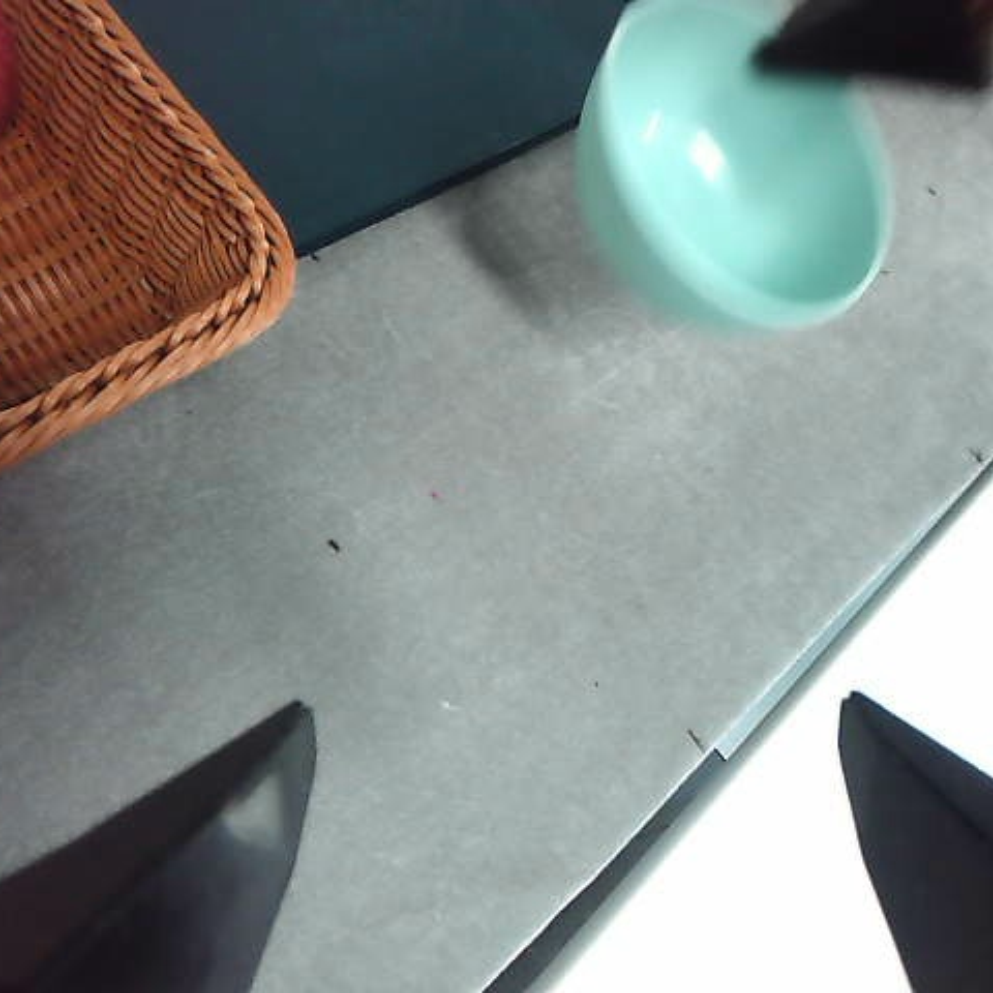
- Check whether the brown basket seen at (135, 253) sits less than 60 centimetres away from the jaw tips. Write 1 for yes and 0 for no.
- 1
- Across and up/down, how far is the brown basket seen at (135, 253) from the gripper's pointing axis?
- 16.3 centimetres to the left / 3.4 centimetres up
